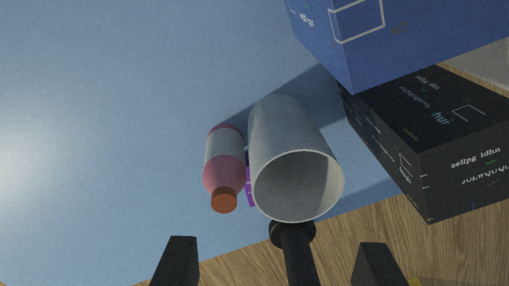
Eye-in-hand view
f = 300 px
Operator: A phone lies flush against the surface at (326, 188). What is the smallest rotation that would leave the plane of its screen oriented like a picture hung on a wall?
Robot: about 0 deg
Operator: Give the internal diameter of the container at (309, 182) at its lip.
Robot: about 9.5cm
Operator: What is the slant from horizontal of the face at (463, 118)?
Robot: about 90 deg
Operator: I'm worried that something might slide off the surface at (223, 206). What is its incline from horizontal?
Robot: about 0 deg
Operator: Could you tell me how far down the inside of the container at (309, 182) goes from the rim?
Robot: about 16.0cm
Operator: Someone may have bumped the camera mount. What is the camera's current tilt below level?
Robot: about 59 deg
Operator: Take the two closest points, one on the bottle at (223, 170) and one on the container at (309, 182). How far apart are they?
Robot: about 0.8cm
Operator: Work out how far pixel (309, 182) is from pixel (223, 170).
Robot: about 11.4cm
